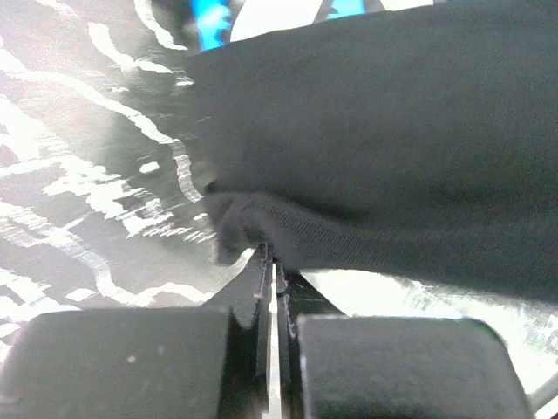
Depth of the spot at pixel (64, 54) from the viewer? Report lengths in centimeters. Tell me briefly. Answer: The spot at pixel (64, 54) has a depth from the camera of 17.9 cm.
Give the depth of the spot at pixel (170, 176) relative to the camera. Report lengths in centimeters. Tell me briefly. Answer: Looking through the camera, the spot at pixel (170, 176) is about 19.7 cm away.
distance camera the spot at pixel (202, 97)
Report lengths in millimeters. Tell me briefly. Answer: Measured from the camera, the spot at pixel (202, 97) is 175 mm away.
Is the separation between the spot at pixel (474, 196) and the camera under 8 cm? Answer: No
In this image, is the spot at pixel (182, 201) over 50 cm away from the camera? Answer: No
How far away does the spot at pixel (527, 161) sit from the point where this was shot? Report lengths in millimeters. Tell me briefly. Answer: The depth of the spot at pixel (527, 161) is 126 mm.
